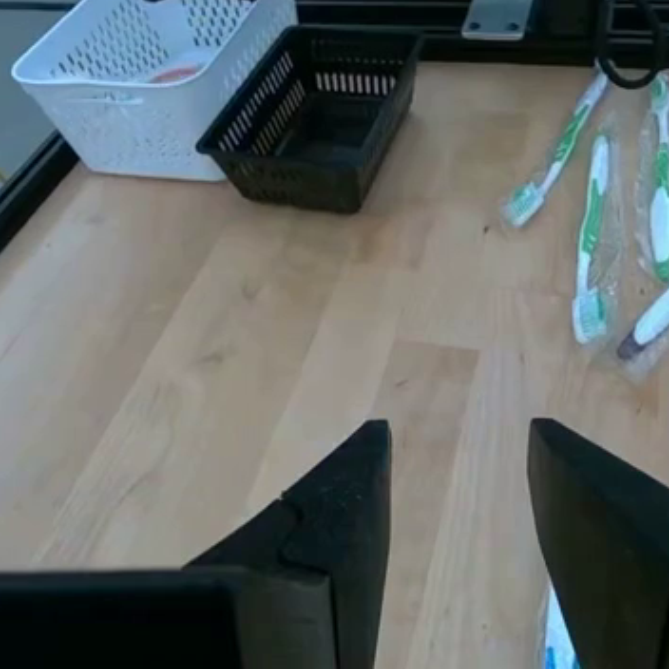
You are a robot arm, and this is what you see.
How far should the hand move laterally to line up with the toothbrush near (527, 202)?
A) 7 centimetres left
B) 7 centimetres right
B)
